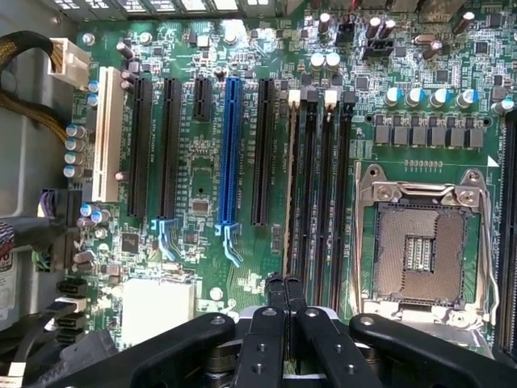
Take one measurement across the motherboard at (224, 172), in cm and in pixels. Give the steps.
Physical span ≈ 27.1 cm
Edges: (65, 170), (502, 177)
Apparent span = √((502 - 65)² + (177 - 170)²) = 437 px
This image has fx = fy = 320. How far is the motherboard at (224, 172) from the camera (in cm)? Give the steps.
Depth = focal length × physical span / apparent span = 320 × 27.1 / 437 = 19.8 cm
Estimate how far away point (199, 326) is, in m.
0.099
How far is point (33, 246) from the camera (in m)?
0.162
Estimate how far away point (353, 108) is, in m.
0.193
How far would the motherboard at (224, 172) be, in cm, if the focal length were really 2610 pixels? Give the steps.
Depth = focal length × physical span / apparent span = 2610 × 27.1 / 437 = 161.9 cm
